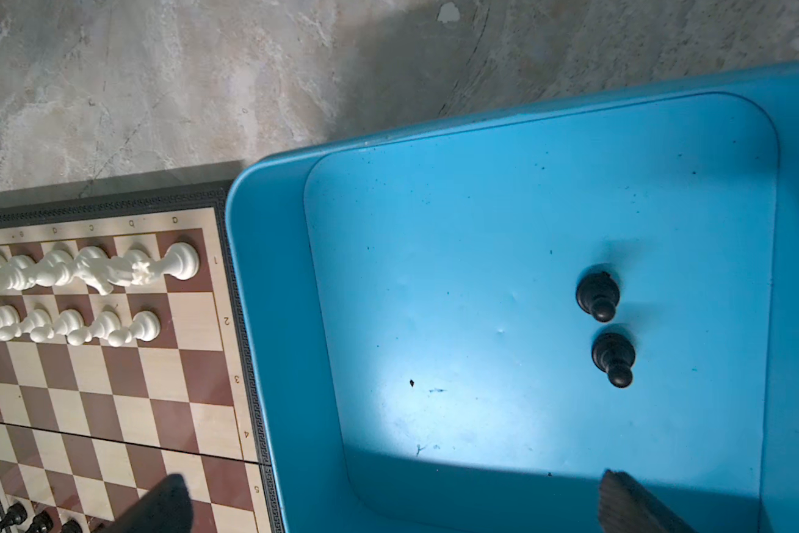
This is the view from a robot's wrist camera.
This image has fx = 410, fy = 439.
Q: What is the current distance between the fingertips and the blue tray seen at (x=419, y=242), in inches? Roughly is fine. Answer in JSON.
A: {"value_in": 4}
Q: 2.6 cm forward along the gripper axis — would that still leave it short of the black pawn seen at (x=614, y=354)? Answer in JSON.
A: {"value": true}
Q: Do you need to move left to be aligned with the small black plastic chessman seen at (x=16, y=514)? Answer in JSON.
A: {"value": true}
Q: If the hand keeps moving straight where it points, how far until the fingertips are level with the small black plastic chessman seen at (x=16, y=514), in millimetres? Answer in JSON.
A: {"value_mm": 147}
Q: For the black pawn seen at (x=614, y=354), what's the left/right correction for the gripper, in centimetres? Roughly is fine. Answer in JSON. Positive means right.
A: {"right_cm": 9}
